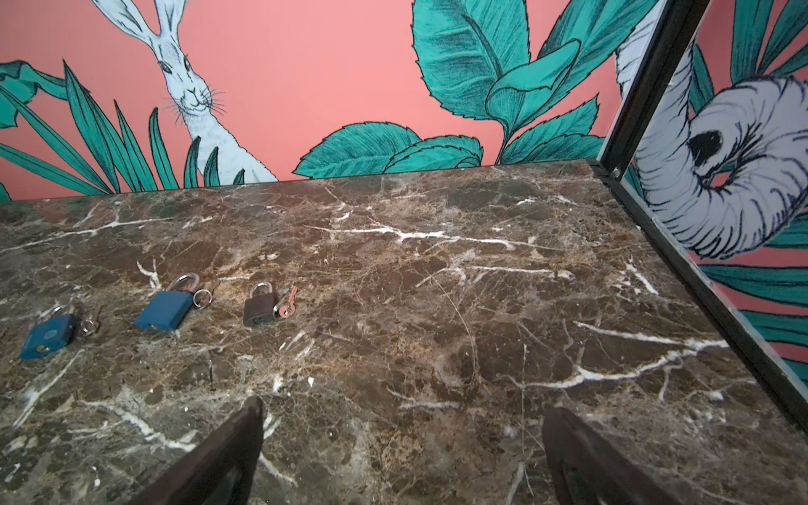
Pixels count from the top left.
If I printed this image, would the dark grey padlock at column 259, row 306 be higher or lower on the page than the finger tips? higher
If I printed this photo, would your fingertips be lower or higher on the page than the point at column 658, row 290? lower
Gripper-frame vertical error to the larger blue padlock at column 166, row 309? 3.7 inches down
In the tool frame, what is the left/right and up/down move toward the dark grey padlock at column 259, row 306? 5.8 inches left and 3.4 inches down
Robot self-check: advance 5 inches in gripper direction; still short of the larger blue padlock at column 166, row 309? yep
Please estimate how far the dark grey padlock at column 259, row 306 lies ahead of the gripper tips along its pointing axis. 7.4 inches
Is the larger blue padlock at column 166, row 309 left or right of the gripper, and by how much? 9.9 inches left
